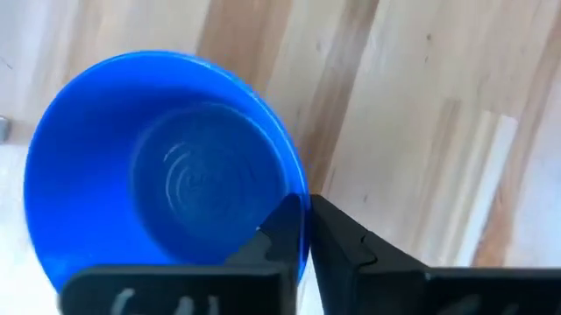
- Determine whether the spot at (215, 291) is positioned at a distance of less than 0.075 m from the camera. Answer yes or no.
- Yes.
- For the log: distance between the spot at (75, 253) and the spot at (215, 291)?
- Around 0.120 m.
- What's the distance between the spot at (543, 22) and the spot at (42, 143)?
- Around 0.242 m.
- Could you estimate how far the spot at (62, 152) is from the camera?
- Around 0.120 m.
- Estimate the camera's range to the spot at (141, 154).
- Around 0.147 m.
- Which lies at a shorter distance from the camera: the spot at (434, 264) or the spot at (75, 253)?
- The spot at (75, 253).
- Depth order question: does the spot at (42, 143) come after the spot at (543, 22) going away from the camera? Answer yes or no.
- No.
